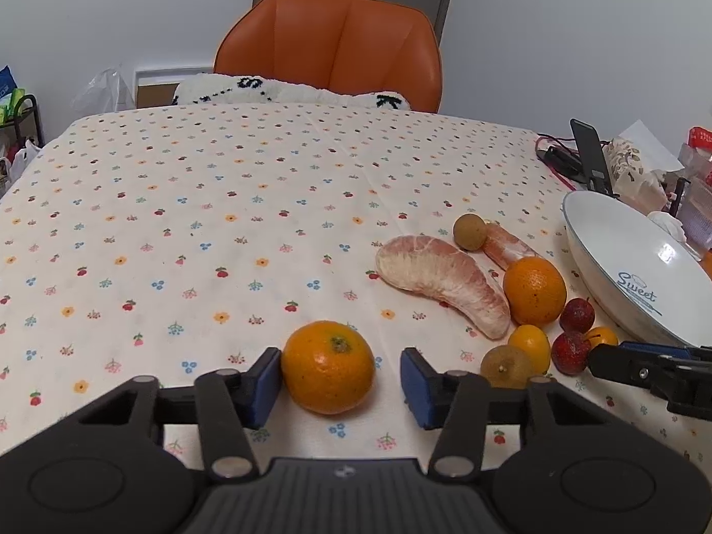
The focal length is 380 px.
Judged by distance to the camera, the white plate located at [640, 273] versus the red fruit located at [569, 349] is farther.
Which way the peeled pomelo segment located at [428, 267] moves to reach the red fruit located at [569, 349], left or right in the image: right.
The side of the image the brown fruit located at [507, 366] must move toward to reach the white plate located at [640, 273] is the right.
